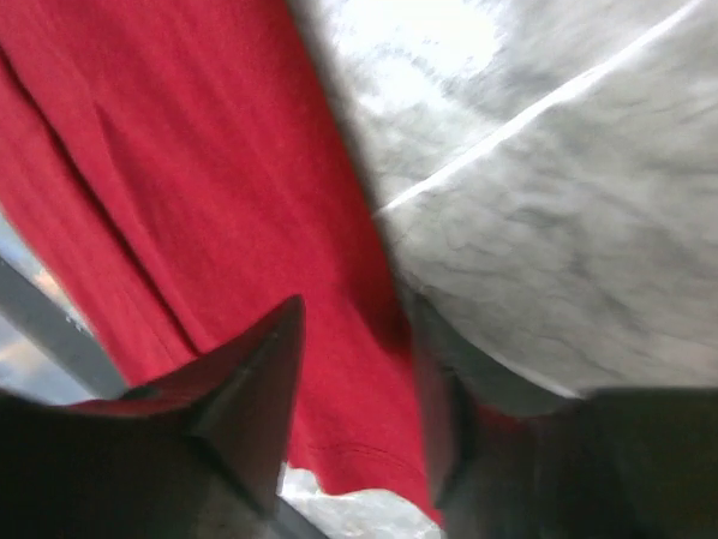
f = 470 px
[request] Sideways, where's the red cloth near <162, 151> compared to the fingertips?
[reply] Left by 7.1 cm
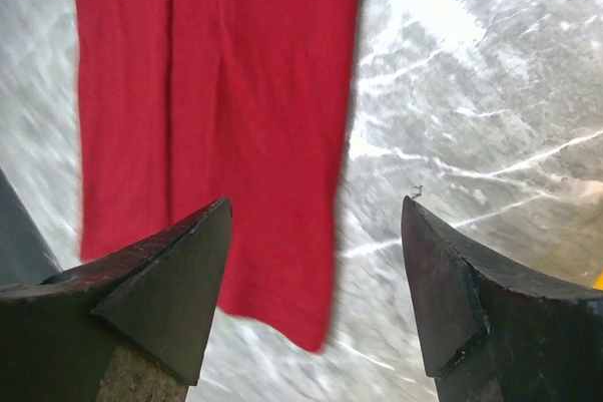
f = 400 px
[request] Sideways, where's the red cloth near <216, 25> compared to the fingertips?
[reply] Left by 7.7 cm
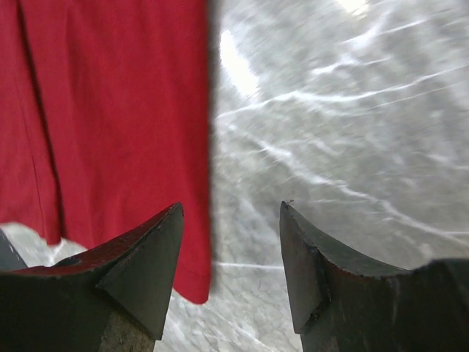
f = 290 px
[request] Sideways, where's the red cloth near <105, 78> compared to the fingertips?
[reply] Left by 8.6 cm
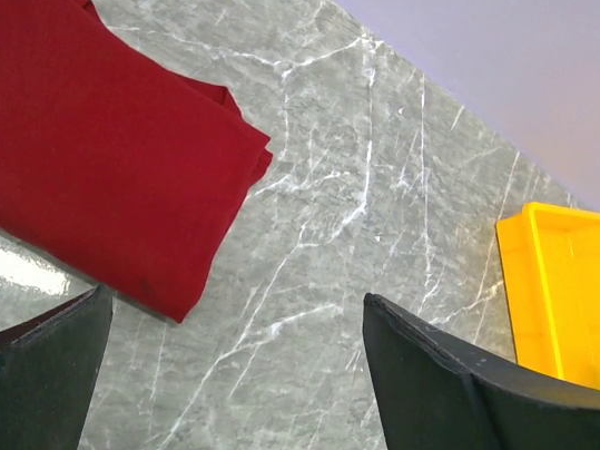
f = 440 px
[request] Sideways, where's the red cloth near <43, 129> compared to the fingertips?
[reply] Left by 16.7 cm
